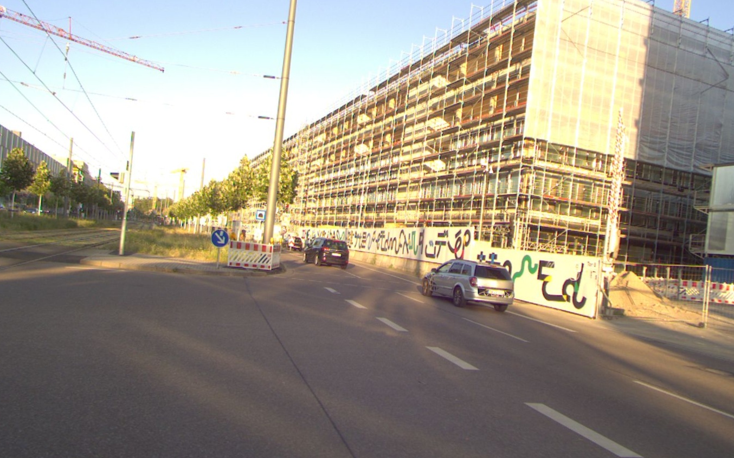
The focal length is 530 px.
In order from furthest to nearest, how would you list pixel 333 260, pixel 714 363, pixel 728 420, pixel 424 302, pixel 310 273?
pixel 333 260 > pixel 310 273 > pixel 424 302 > pixel 714 363 > pixel 728 420

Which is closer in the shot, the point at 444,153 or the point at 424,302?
the point at 424,302

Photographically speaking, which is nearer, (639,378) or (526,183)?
(639,378)

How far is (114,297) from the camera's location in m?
9.95

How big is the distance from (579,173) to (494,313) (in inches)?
1076

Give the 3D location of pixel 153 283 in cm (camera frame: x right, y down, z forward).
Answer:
(-514, 127, 1273)

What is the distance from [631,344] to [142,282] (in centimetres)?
1202

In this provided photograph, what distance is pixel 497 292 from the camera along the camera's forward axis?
16.2 m

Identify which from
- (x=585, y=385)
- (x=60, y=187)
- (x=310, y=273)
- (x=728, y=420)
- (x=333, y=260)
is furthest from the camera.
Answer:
(x=60, y=187)

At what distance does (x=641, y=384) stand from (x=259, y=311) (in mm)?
6745

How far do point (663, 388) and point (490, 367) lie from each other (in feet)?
8.87

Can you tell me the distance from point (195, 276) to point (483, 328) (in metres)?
8.70

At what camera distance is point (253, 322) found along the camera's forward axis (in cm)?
915

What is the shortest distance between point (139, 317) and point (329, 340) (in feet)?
9.64

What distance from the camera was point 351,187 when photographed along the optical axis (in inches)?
2748

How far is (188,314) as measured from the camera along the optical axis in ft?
29.5

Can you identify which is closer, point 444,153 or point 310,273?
point 310,273

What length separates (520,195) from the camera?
39.3m

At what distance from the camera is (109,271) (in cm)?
1402

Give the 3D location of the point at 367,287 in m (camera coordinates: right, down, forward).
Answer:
(0.02, 2.13, 20.24)

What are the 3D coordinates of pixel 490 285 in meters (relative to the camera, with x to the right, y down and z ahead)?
(3.72, 1.64, 16.10)

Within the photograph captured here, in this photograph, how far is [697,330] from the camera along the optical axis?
17.4 meters

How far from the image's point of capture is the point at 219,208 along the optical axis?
4462cm
